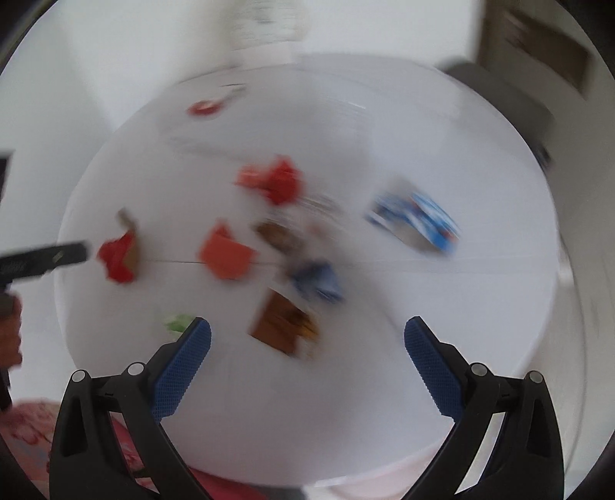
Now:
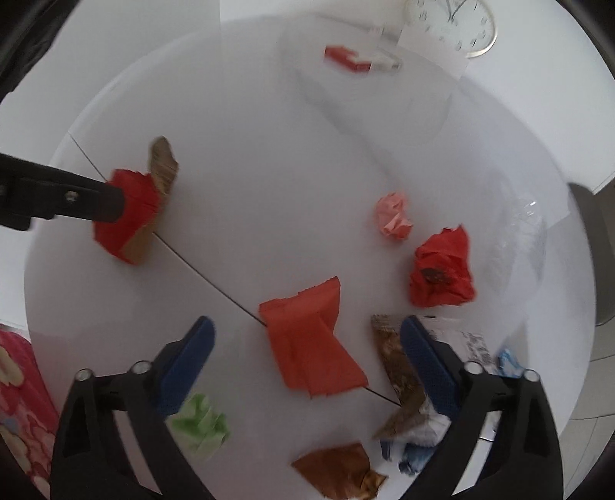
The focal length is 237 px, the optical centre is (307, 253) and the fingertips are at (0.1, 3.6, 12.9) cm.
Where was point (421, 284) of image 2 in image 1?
[272, 195]
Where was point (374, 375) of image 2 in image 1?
[267, 251]
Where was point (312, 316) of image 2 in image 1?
[215, 237]
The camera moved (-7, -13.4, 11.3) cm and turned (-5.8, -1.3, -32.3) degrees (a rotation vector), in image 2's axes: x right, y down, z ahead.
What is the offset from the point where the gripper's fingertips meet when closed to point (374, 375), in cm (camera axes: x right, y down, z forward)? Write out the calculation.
Same point in image 1: (267, 251)
Lens distortion: too large to triangulate
Estimated depth ≈ 15.0 cm
Right of the camera ≈ 4.9 cm
Down from the camera ≈ 8.8 cm
From the fingertips = (right, down, depth) - fingertips = (4.9, 8.8, 15.0) - (0.1, 3.6, 12.9) = (4.8, 5.2, 2.1) cm
If I closed now, would that point be between the fingertips? no
